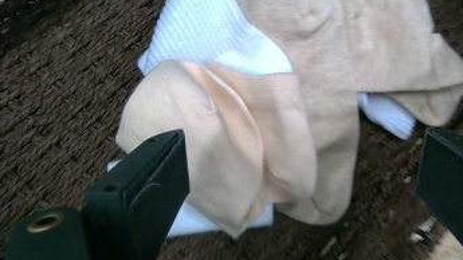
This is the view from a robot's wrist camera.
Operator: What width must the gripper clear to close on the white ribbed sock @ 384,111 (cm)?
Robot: Approximately 1.8cm.
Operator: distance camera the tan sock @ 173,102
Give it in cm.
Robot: 14.0cm from the camera.
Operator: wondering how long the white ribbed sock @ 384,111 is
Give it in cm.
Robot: Maybe 4.7cm.
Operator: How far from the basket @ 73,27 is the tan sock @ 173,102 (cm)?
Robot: That's roughly 9.7cm.
